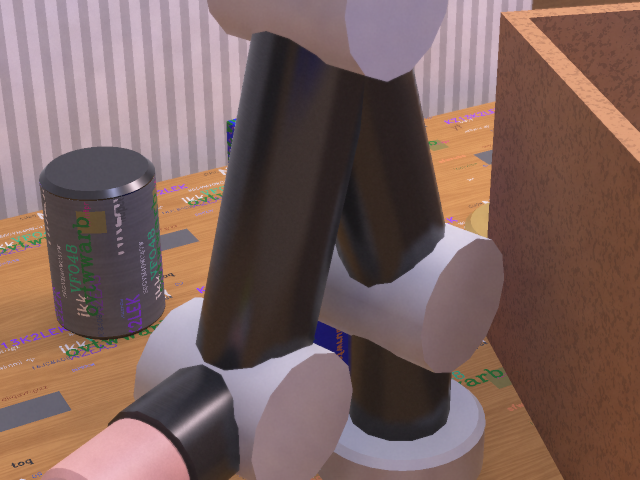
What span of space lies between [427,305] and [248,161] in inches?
4.90

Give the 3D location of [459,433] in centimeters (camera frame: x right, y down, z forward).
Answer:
(7.6, 10.6, 72.7)

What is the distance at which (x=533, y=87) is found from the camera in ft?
2.40

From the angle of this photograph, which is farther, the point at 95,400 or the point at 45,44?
the point at 45,44

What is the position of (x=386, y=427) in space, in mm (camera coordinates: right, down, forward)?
(36, 102, 719)

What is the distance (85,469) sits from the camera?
569mm

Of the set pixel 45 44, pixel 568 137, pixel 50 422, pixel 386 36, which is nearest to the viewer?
pixel 386 36

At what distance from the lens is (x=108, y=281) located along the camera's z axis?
33.52 inches

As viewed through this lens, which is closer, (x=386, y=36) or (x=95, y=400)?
(x=386, y=36)

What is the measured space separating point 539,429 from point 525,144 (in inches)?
6.63

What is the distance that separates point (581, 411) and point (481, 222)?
0.847ft

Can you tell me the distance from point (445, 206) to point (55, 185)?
1.104 ft

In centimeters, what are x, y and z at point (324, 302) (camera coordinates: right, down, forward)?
(0.2, 3.3, 69.8)

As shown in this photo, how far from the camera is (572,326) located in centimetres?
70.8

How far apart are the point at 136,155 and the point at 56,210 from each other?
0.07 metres

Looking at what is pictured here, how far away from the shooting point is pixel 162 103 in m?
1.09

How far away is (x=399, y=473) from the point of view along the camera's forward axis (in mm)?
707

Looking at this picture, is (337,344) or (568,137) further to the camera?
(337,344)

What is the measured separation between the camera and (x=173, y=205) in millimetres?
1046

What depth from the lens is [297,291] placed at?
61.3cm

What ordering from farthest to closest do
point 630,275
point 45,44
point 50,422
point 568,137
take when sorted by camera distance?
point 45,44, point 50,422, point 568,137, point 630,275

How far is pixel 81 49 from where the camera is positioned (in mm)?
1039

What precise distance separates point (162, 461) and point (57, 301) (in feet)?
1.03
